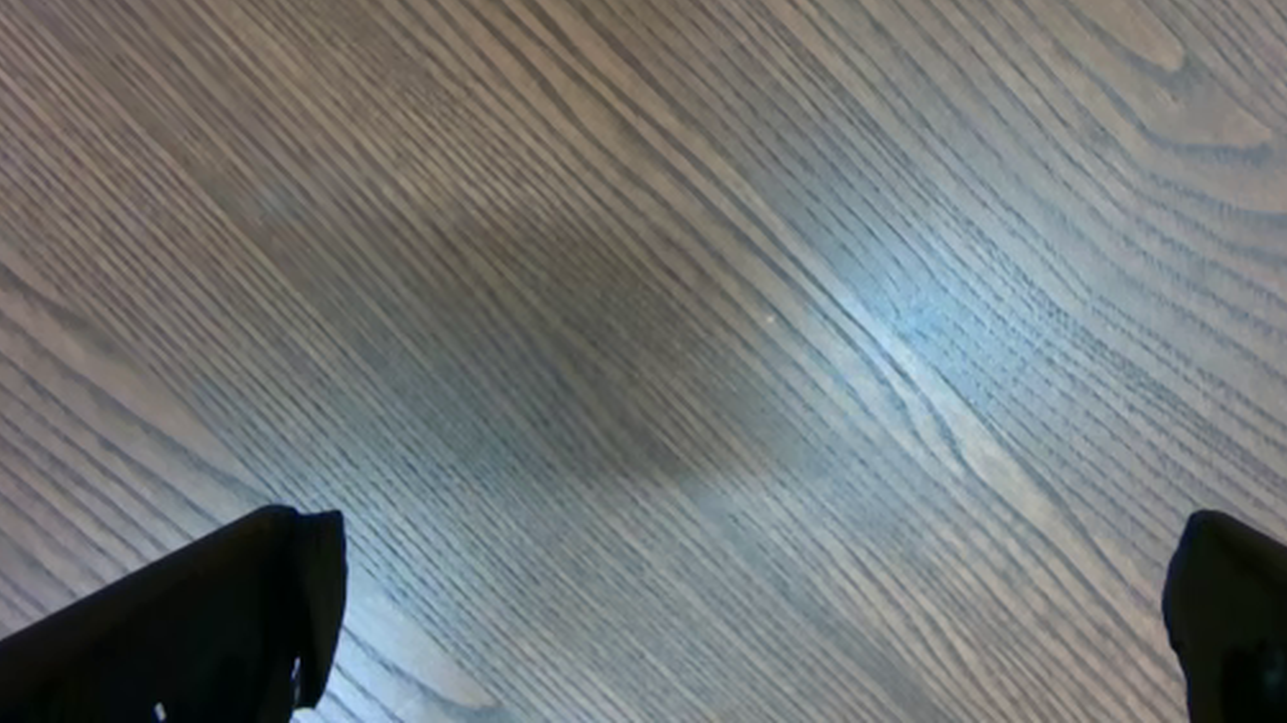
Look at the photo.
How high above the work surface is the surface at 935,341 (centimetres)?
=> 0.0 cm
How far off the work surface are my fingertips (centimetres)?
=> 15.2 cm
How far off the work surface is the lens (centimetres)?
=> 24.6 cm
